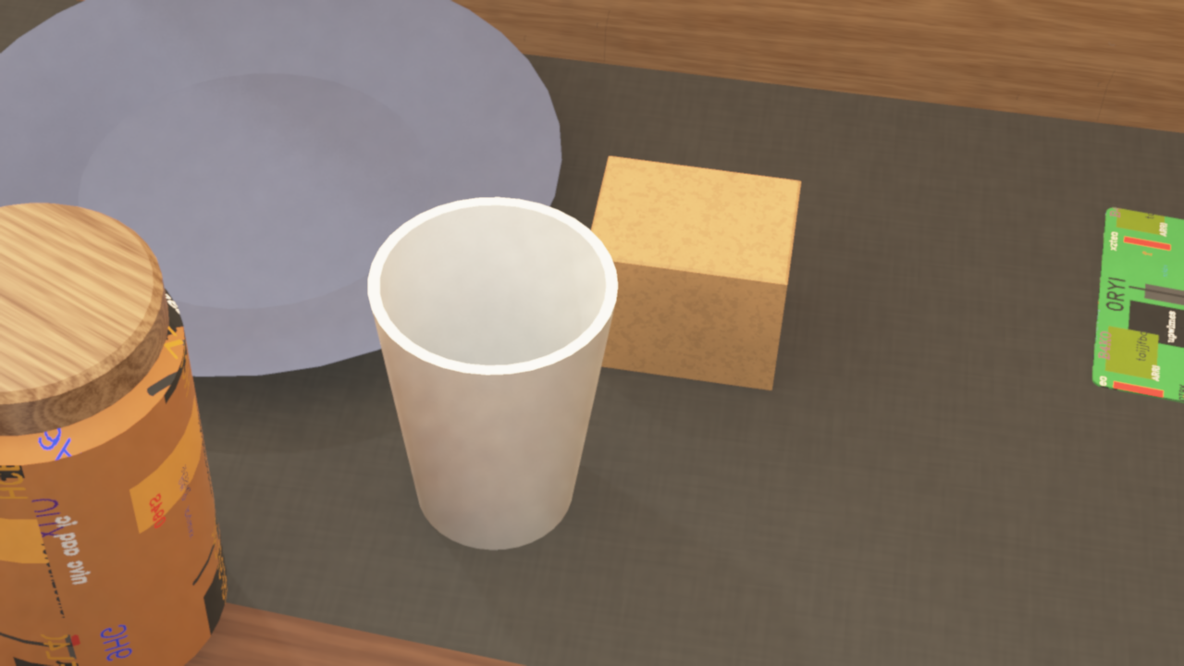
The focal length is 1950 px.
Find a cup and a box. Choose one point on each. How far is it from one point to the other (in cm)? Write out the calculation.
Cup: at (493, 312), depth ≈ 56.9 cm
Box: at (696, 269), depth ≈ 58.4 cm
Gap across the image ≈ 6.2 cm
Depth gap = 58.4 - 56.9 = 1.5 cm
Distance = √(gap across the image² + depth gap²) = √(6.2² + 1.5²) = 6.4 cm
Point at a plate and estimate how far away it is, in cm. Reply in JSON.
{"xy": [271, 150], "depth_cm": 68.2}
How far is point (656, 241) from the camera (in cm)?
59.1
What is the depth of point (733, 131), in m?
0.702
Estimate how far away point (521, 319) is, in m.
0.569
